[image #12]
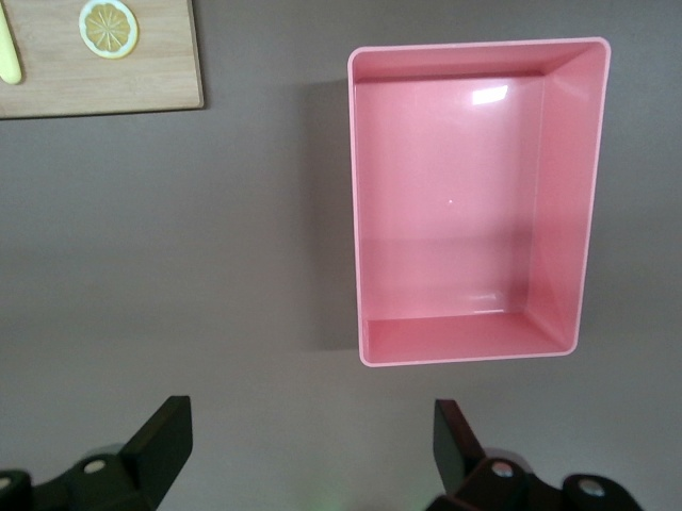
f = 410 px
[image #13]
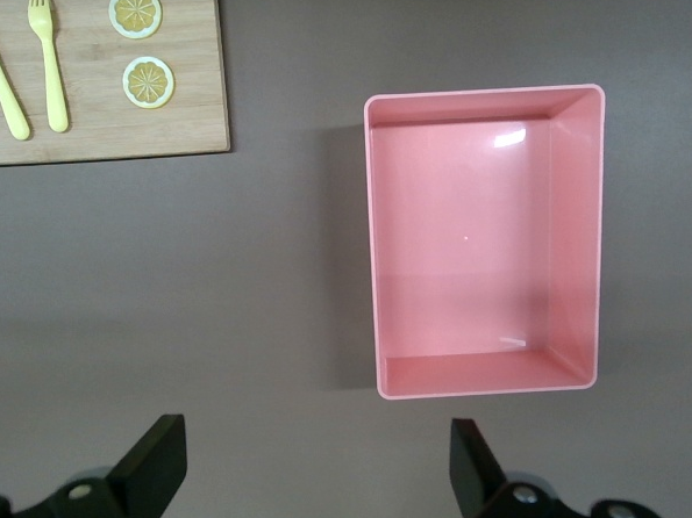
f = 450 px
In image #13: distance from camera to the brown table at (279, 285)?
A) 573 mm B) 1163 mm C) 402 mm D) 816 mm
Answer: A)
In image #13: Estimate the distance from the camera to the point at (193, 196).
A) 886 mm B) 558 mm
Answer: B)
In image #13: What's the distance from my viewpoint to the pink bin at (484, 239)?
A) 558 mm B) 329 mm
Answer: A)
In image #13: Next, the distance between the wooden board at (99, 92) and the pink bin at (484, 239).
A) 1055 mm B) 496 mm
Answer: B)
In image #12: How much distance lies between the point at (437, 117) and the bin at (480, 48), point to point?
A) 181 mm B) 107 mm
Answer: B)
